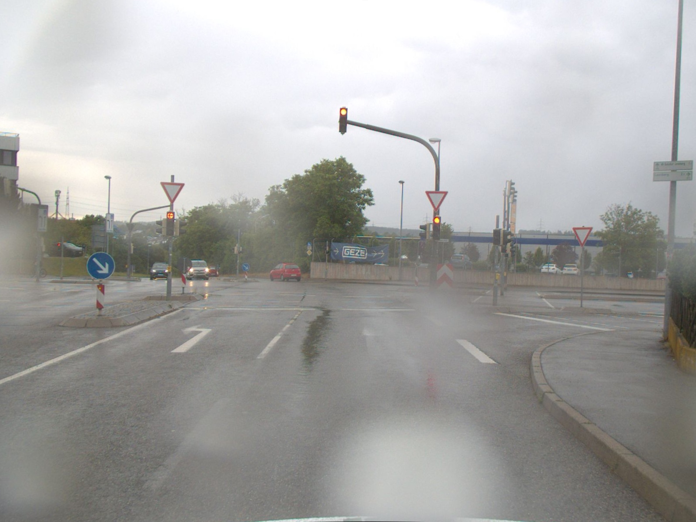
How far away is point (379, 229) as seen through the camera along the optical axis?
2224 centimetres

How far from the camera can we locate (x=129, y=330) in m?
15.9

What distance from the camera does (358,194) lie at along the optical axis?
229 feet

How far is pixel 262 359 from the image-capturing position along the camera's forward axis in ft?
34.8

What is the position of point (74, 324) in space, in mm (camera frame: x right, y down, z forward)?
(-5837, 1284, 15098)

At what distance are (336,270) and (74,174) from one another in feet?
160

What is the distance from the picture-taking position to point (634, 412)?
6.67m

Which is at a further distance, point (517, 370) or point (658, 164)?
point (658, 164)

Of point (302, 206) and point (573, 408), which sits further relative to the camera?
point (302, 206)

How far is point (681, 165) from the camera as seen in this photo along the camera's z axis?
15.1 m

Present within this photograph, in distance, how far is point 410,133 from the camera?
25.3m

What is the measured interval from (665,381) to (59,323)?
1264 cm

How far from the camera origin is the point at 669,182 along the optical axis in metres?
15.3

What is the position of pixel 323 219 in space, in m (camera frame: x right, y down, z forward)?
(-2.35, -3.80, 67.45)

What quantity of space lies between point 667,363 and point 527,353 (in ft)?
8.41

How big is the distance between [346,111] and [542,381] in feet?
57.7

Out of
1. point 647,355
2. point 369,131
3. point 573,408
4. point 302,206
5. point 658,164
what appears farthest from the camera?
point 302,206

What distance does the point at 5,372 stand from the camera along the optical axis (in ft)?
30.4

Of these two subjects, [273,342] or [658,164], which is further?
[658,164]

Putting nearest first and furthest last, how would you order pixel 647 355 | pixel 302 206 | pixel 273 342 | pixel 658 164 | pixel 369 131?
pixel 647 355 < pixel 273 342 < pixel 658 164 < pixel 369 131 < pixel 302 206

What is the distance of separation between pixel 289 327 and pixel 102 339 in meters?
4.11

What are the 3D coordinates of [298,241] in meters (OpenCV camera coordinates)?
(-5.25, -2.00, 74.50)

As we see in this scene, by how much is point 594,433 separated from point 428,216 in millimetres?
19743
